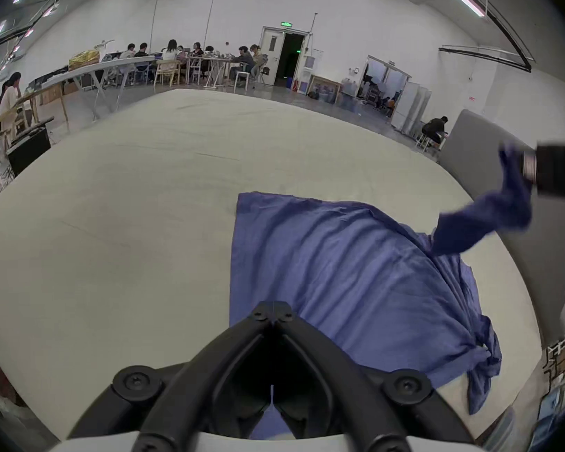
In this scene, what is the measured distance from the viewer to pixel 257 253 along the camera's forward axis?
26.5 cm

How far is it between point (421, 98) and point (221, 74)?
603.3 centimetres

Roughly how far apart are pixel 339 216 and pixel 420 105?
7.105 meters

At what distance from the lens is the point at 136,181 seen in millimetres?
308

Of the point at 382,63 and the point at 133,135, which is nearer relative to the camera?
the point at 133,135

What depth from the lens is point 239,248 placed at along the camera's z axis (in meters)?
0.264

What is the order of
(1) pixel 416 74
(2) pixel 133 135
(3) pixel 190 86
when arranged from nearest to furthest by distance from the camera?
(2) pixel 133 135 < (3) pixel 190 86 < (1) pixel 416 74

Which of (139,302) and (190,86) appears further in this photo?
(190,86)

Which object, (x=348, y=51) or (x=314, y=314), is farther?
(x=348, y=51)

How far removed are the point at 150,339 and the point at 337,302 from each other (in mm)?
223

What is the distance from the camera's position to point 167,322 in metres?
0.173

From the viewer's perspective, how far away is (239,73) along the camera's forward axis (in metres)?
3.861

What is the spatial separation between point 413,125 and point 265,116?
6.838 m

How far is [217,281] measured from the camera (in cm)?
22.4

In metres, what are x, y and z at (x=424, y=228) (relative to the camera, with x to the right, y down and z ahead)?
(0.367, 0.010, 0.426)

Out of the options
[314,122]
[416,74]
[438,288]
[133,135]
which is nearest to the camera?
[438,288]

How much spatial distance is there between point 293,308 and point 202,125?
600 millimetres

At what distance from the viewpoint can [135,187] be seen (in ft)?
0.971

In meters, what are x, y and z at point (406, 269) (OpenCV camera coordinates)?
(0.222, 0.079, 0.304)

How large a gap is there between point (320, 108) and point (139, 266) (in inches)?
215.93

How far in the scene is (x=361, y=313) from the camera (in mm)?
232

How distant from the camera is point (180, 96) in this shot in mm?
835

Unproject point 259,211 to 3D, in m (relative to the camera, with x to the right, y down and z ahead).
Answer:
(-0.037, -0.024, 0.318)
